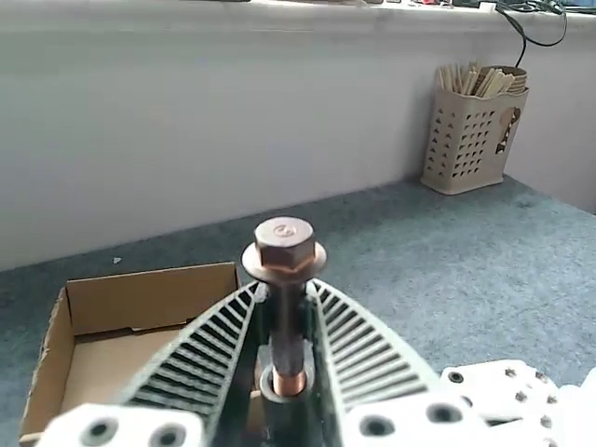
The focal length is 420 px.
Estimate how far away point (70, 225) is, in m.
0.480
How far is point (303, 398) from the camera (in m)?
0.131
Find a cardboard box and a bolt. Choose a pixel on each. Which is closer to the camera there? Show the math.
Cardboard box: at (110, 321), depth ≈ 37.7 cm
Bolt: at (284, 239), depth ≈ 11.0 cm
Comparison: 11.0 < 37.7
Closer: bolt
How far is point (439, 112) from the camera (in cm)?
65.2
